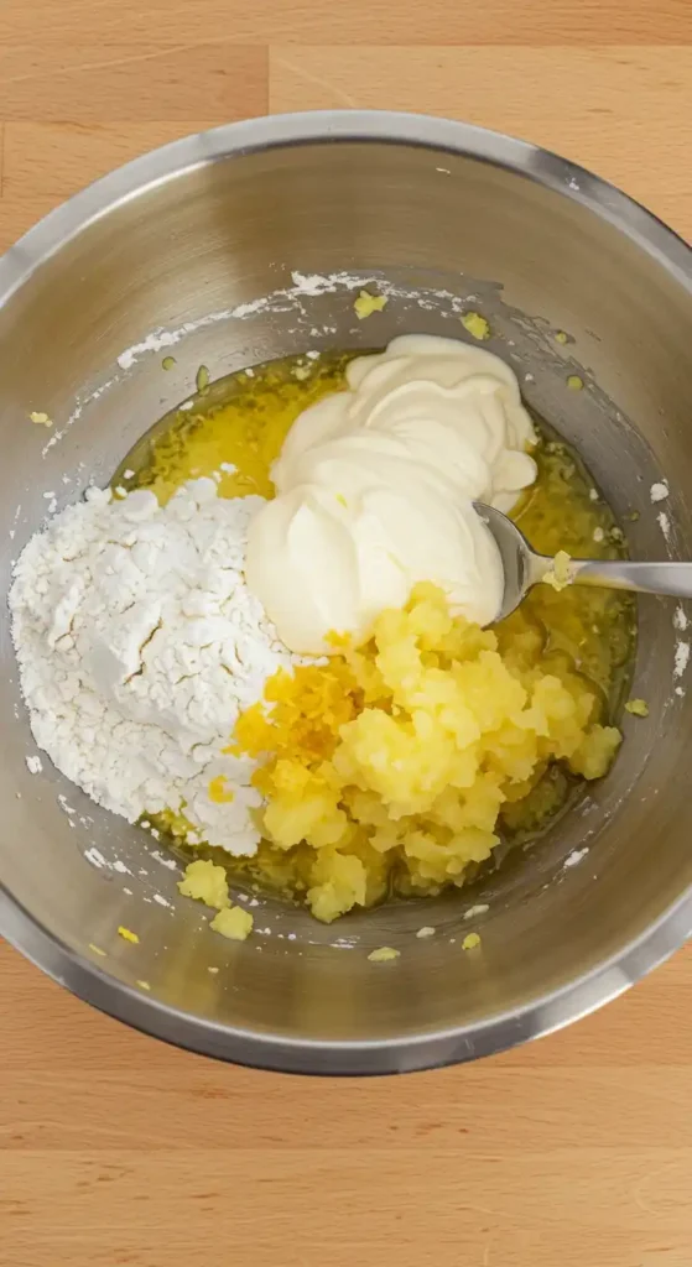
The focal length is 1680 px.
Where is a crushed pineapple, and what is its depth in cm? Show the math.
Position in the image: (411, 755)
Endpoints: (263, 832), (571, 672)
Size in pixels = sqrt((571 - 263)^2 + (832 - 672)^2) = 347 px
True size ≈ 10.0 cm
Distance from the camera = focal length * true size / size in pixels = 1680 * 10.0 / 347 = 48.4 cm
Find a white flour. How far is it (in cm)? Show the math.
Position in the image: (146, 651)
Endpoints: (108, 491), (199, 839)
Size in pixels = sqrt((199 - 108)^2 + (839 - 491)^2) = 360 px
True size ≈ 10.7 cm
Distance from the camera = focal length * true size / size in pixels = 1680 * 10.7 / 360 = 49.9 cm
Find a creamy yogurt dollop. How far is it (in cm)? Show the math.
Position in the image: (390, 491)
Endpoints: (279, 634), (499, 360)
Size in pixels = sqrt((499 - 279)^2 + (634 - 360)^2) = 351 px
True size ≈ 10.4 cm
Distance from the camera = focal length * true size / size in pixels = 1680 * 10.4 / 351 = 49.8 cm
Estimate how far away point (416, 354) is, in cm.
52.5
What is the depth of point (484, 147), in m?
0.45
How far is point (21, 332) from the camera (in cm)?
47.4
